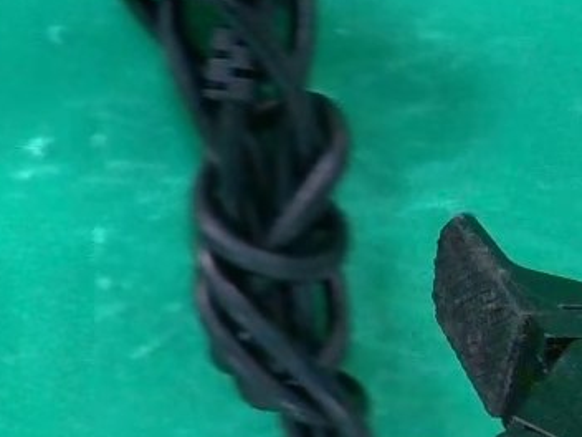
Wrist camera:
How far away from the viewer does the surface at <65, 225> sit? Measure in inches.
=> 7.7in
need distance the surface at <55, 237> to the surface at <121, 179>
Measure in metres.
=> 0.026m
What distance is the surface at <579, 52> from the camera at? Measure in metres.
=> 0.198m
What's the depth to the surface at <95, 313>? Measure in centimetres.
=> 20.4cm
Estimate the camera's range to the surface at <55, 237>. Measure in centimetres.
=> 19.7cm
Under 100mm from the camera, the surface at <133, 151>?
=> No
